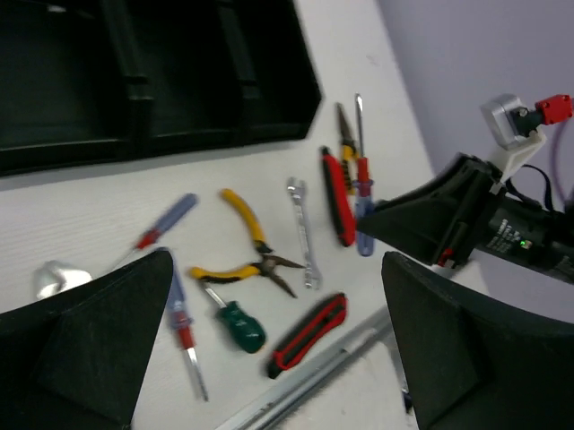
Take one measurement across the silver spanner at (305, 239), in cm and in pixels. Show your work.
Physical size ≈ 14.9 cm
Edge pixels: (295, 178), (313, 283)
Apparent size = √((313 - 295)² + (283 - 178)²) = 107 px
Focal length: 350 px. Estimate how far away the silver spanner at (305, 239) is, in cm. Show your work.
Depth = focal length × physical size / apparent size = 350 × 14.9 / 107 = 48.7 cm
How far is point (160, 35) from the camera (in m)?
0.402
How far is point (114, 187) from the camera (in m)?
0.339
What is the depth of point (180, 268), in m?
0.363
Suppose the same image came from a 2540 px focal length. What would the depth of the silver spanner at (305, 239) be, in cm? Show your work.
Depth = focal length × physical size / apparent size = 2540 × 14.9 / 107 = 353.7 cm
